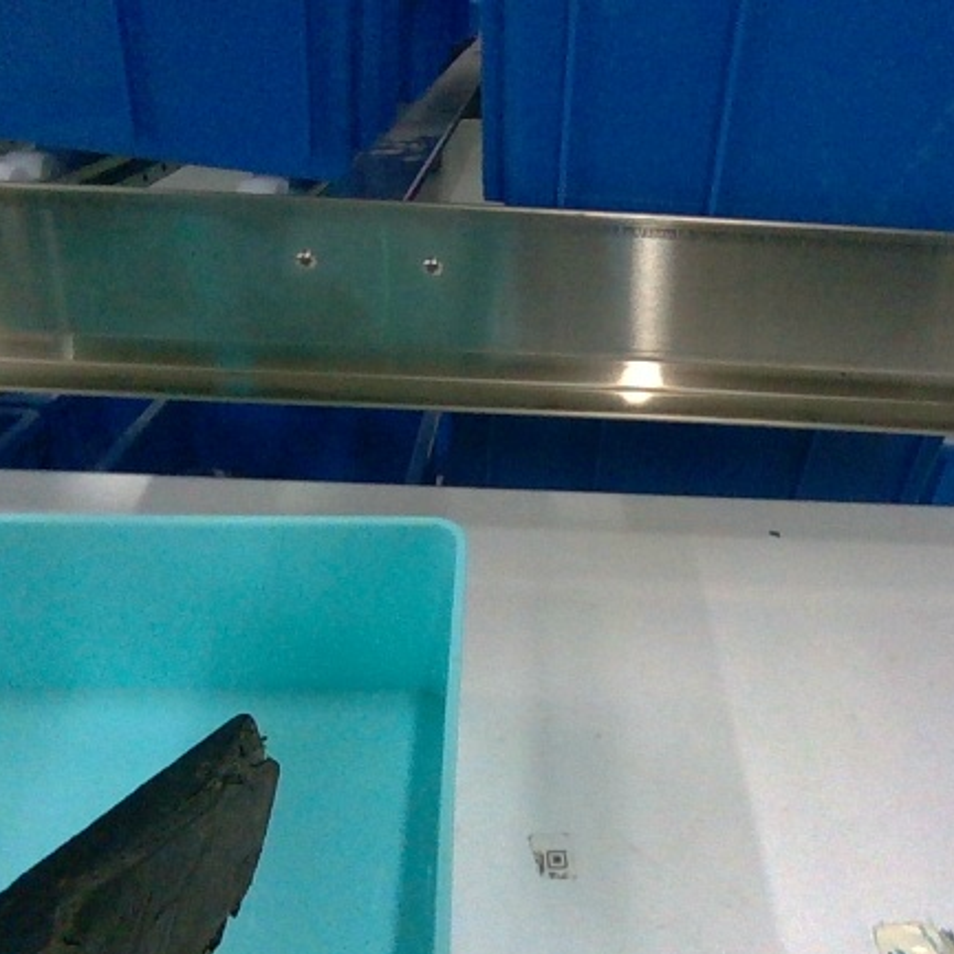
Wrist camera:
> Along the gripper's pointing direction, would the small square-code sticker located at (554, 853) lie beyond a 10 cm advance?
Yes.
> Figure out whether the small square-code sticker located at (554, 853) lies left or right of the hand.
left
